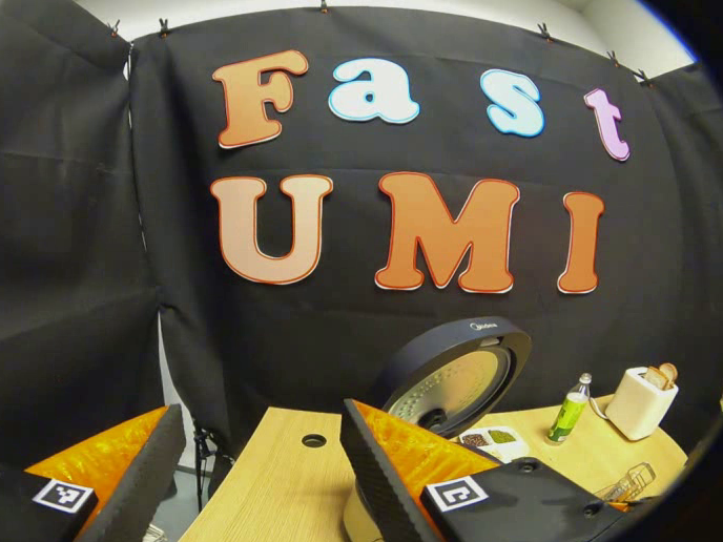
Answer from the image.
Question: Which object lies further away from the lens, point (x=450, y=481) or point (x=308, y=136)?
Answer: point (x=308, y=136)

Question: Depth of point (x=407, y=50) from the viewer? (in inches) No need to be exact.
Answer: approx. 30 inches

Question: Say whether point (x=293, y=313) is located less than 60 inches from the camera that shot this. Reply YES or NO.
Answer: YES

Question: Tell me which of point (x=33, y=161) and point (x=277, y=341) sits nearer to the lens.
Answer: point (x=33, y=161)

